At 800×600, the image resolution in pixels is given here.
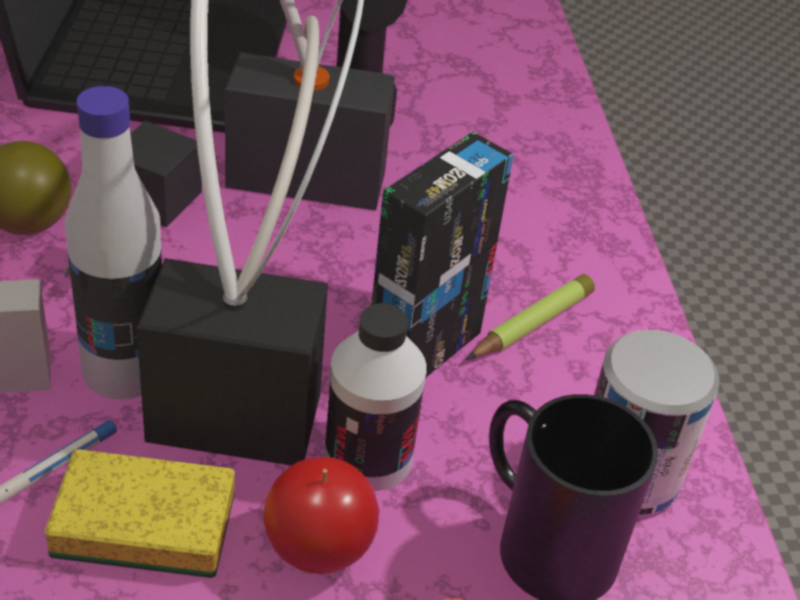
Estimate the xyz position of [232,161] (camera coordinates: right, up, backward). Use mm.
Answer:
(-138, 114, -1064)

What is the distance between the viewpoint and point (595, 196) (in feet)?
3.684

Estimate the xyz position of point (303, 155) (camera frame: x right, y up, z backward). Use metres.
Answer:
(-0.078, 0.117, -1.050)

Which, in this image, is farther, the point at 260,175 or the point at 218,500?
the point at 260,175

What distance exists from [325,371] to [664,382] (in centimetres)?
25.7

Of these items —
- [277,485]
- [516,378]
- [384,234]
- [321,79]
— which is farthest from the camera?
[321,79]

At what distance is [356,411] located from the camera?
0.814m

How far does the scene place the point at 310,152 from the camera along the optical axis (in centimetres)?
104.7

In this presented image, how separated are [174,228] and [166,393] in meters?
0.237

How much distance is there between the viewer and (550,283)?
1035 mm

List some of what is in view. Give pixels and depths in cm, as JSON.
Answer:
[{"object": "sponge", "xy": [141, 513], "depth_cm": 80.2}, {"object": "marker", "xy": [535, 316], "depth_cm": 98.1}]

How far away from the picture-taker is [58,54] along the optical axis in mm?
1185

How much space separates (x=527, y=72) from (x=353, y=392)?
553 mm

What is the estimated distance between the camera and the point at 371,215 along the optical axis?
3.533 ft

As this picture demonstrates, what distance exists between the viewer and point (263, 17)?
4.149ft

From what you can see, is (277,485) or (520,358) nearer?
(277,485)

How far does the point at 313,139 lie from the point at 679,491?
1.314 feet

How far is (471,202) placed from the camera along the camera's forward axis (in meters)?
0.855
